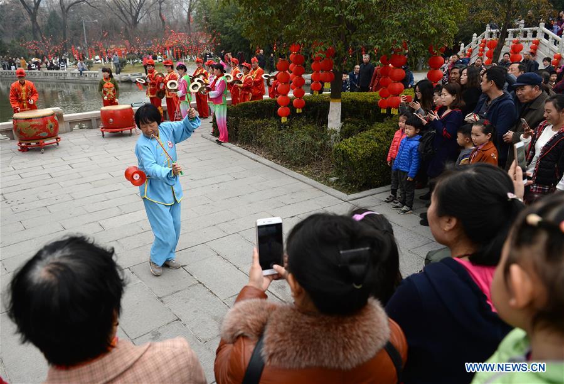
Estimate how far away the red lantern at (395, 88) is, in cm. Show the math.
Edges: (387, 89), (404, 89)
Physical span ≈ 28.5 cm
Apparent span = 404 - 387 = 17 px
Focal length ≈ 420 px
Distance = focal length · physical span / apparent span = 420 · 28.5 / 17 = 704.1 cm
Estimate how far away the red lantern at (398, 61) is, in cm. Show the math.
Edges: (390, 60), (406, 60)
Physical span ≈ 27.9 cm
Apparent span = 406 - 390 = 16 px
Distance = focal length · physical span / apparent span = 420 · 27.9 / 16 = 732.4 cm
